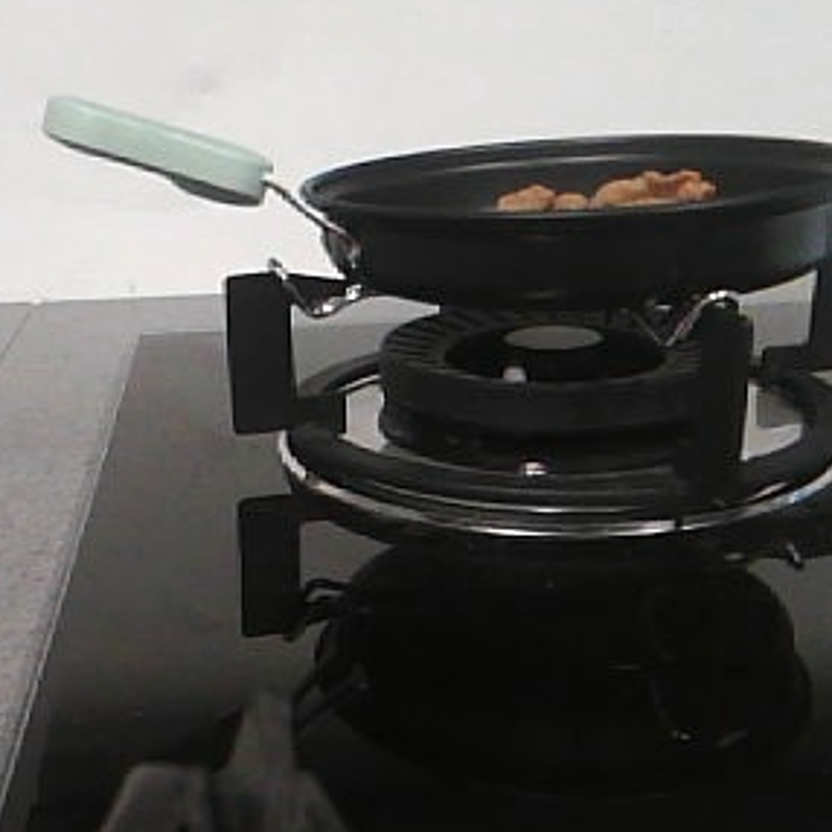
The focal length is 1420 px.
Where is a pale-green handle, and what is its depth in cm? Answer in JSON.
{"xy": [213, 167], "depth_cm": 38.8}
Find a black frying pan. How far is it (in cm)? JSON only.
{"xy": [426, 245], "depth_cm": 37.4}
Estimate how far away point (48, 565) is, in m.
0.404
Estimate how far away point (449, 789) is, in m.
0.280
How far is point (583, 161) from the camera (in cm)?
49.9
